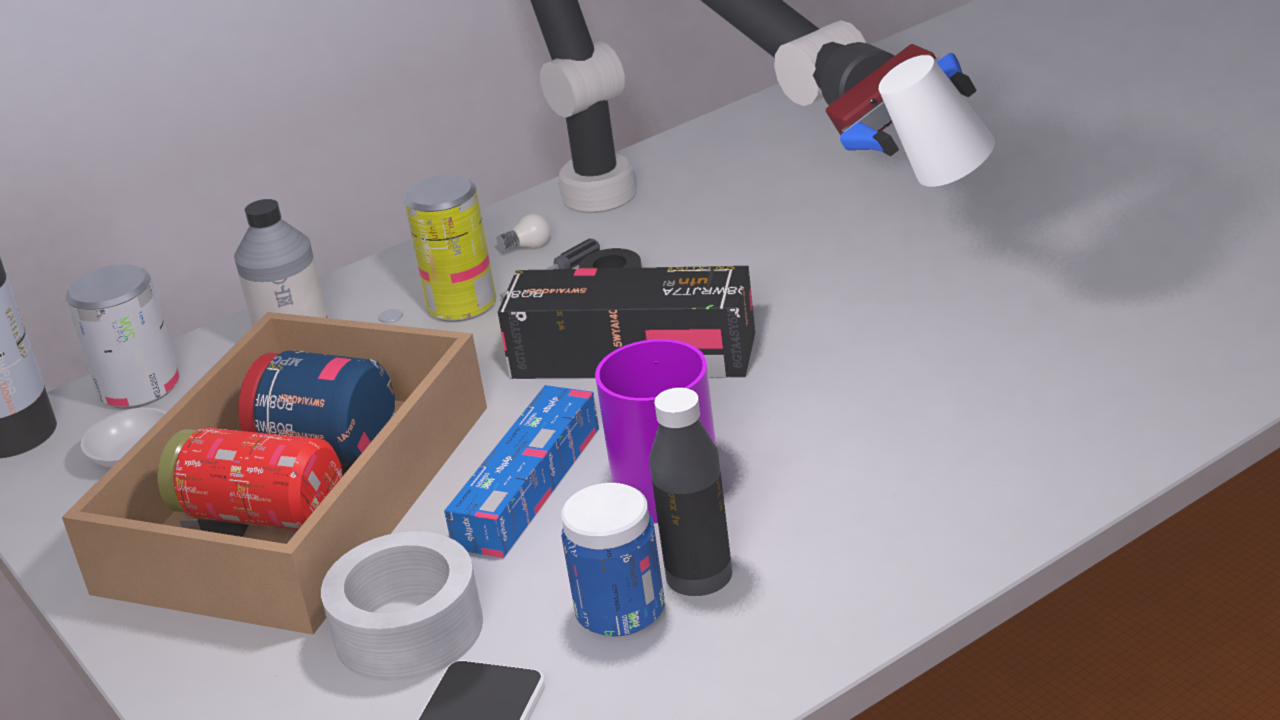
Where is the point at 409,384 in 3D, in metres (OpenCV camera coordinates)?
(-0.197, 0.021, 1.595)

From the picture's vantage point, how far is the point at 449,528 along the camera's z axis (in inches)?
55.69

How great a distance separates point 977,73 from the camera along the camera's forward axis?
80.49 inches

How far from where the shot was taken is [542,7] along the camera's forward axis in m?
1.795

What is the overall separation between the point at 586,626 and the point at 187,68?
3.164 feet

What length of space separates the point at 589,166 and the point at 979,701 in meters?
0.778

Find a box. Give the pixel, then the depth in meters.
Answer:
[522, 471], 1.437 meters

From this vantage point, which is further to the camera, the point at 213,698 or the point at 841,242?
the point at 841,242

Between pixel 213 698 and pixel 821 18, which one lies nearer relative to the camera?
pixel 213 698

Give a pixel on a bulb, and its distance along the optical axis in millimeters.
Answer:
(526,233), 1803 millimeters

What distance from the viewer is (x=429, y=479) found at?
150.4cm

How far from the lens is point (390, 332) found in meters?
1.571

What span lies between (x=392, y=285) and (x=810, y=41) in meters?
0.473

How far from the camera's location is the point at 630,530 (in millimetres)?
1271

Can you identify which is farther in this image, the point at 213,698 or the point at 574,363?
the point at 574,363

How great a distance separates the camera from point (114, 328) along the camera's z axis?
5.286 ft

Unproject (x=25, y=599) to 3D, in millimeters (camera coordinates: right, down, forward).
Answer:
(-484, 189, 1468)

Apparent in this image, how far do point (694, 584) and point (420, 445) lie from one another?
0.901 feet

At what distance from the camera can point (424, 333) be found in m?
1.559
